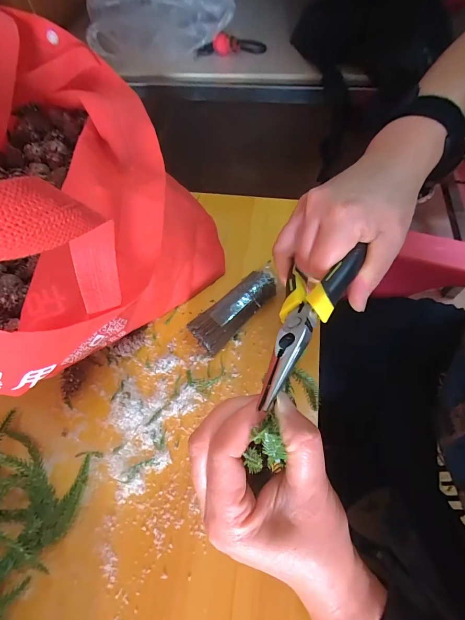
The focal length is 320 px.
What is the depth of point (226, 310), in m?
0.335
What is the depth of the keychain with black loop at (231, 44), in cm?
54.4
